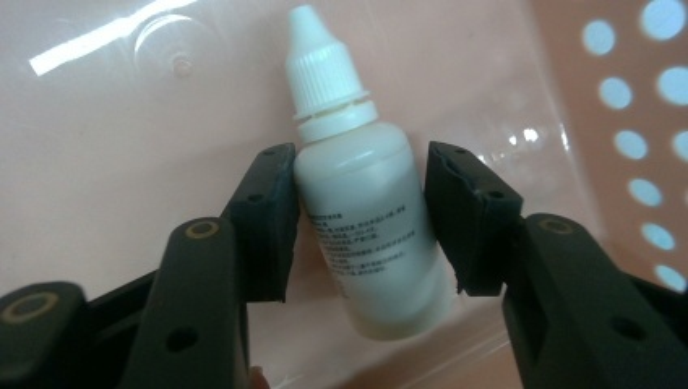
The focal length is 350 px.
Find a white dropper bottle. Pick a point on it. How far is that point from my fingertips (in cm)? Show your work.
Where the fingertips would meet: pixel (360, 179), depth ≈ 10.8 cm
White dropper bottle: pixel (364, 219), depth ≈ 8.6 cm
Ahead = object depth - fingertip depth = 8.6 - 10.8 = -2.2 cm
Right of the fingertips ≈ 0.0 cm
Down from the fingertips ≈ 1.1 cm
Distance = sqrt(ahead^2 + right^2 + down^2) = sqrt((-2.2)^2 + 0.0^2 + 1.1^2) = 2.5 cm
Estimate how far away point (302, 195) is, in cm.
9.1
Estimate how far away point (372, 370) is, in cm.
12.5
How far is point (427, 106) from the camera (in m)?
0.107
